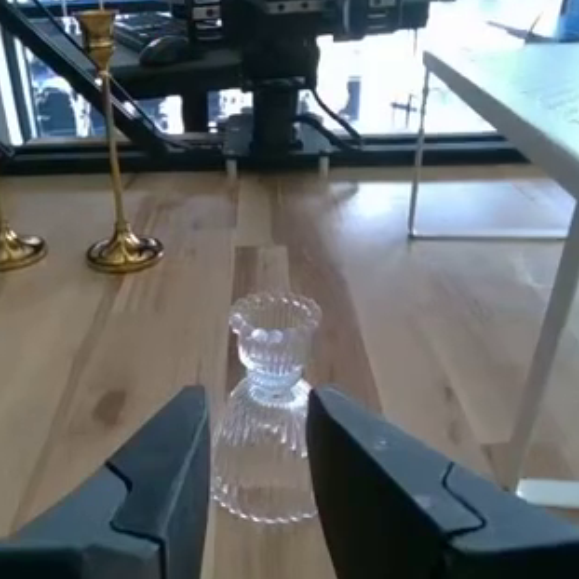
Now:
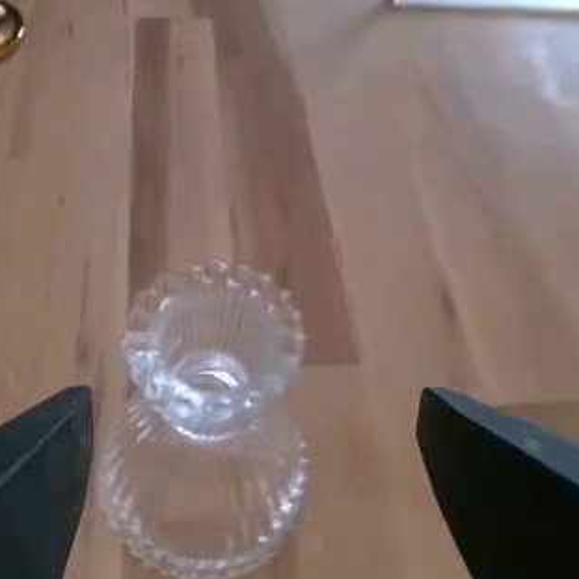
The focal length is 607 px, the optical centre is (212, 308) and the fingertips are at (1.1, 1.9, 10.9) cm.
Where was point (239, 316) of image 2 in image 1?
[287, 313]
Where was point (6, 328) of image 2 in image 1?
[146, 393]
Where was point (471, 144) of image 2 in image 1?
[467, 307]
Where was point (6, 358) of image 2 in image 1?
[146, 407]
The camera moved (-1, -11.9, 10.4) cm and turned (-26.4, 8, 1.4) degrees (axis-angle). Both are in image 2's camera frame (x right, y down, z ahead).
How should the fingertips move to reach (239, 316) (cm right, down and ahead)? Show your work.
In image 1: (287, 313)
Lens distortion: small
Corrected for the turn = (287, 313) rotated by (26.4, -8, -1.4) degrees = (200, 13)
Parallax in y = 13 - 316 = -303 px
Pixels from centre = 13 - 308 = -295 px
Depth = (focal length * move down - pixels from centre * move ahead) / parallax = (607 * (-11.9) - (-295) * 10.4) / (-303) = (-7223.3 - (-3068)) / (-303) = -4155.3 / (-303) = 13.7 cm
Right of the camera = (x - centre x) * depth / focal length = (239 - 212) * 13.7 / 607 = 0.6 cm
Down from the camera = (y - centre y) * depth / focal length = (316 - 308) * 13.7 / 607 = 0.2 cm
From the fingertips = (right, down, depth) - fingertips = (0.6, 0.2, 13.7) - (1.1, 1.9, 10.9) = (-0.5, -1.7, 2.8) cm
Between the fingers? no
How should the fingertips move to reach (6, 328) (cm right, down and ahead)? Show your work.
In image 1: (146, 393)
Lens distortion: small
Corrected for the turn = (146, 393) rotated by (26.4, -8, -1.4) degrees = (51, 107)
Parallax in y = 107 - 328 = -221 px
Pixels from centre = 107 - 308 = -201 px
Depth = (focal length * move down - pixels from centre * move ahead) / parallax = (607 * (-11.9) - (-201) * 10.4) / (-221) = (-7223.3 - (-2090.4)) / (-221) = -5132.9 / (-221) = 23.2 cm
Right of the camera = (x - centre x) * depth / focal length = (6 - 212) * 23.2 / 607 = -7.9 cm
Down from the camera = (y - centre y) * depth / focal length = (328 - 308) * 23.2 / 607 = 0.8 cm
From the fingertips = (right, down, depth) - fingertips = (-7.9, 0.8, 23.2) - (1.1, 1.9, 10.9) = (-9.0, -1.1, 12.3) cm
Between the fingers? no
